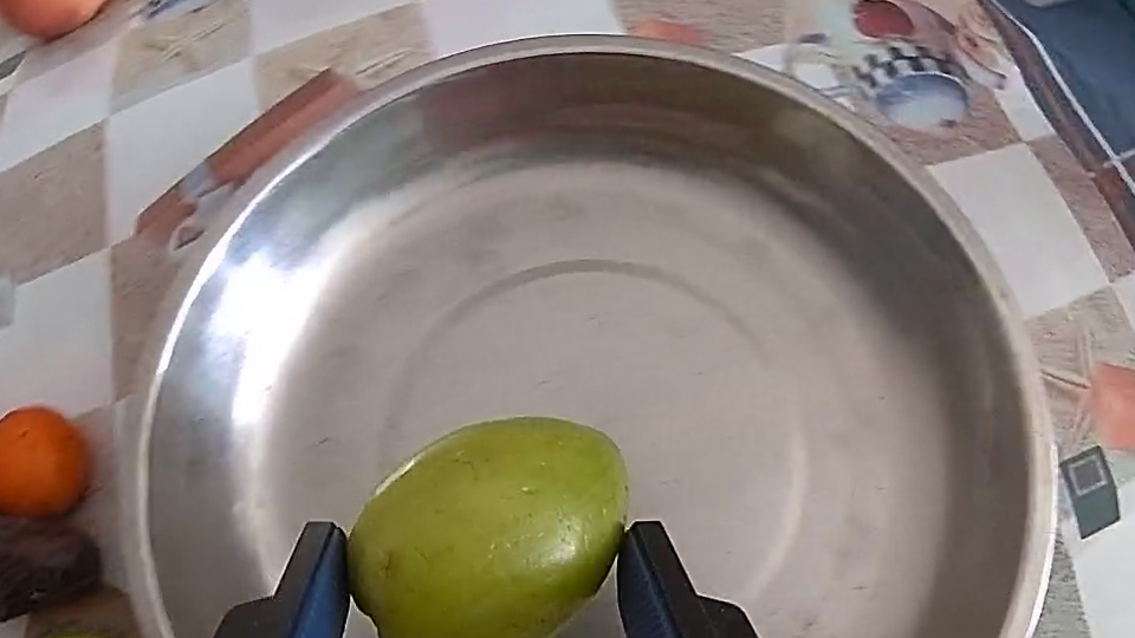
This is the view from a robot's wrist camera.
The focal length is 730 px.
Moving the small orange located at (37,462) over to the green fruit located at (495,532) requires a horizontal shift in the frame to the right.
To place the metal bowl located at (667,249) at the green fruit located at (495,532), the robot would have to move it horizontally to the left in the image.
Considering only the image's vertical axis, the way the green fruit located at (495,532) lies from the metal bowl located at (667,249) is down.
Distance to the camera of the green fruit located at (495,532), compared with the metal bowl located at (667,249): closer.
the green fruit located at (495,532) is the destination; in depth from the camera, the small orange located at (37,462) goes closer
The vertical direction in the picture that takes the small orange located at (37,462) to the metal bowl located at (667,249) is up.
